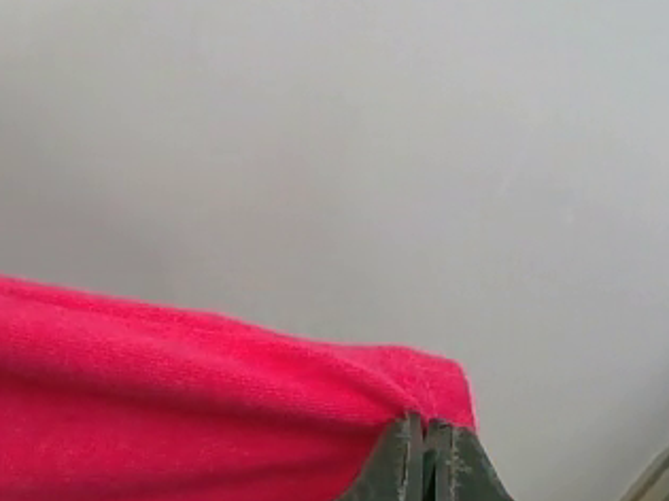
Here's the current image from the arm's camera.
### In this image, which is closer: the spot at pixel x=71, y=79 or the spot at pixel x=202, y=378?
The spot at pixel x=202, y=378.

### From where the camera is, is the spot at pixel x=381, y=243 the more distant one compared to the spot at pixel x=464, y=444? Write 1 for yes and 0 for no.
1

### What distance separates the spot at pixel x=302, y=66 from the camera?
Around 48.2 cm.

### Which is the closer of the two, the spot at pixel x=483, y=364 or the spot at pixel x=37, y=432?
The spot at pixel x=37, y=432.

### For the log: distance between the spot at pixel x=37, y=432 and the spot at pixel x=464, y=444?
Around 8.2 cm.

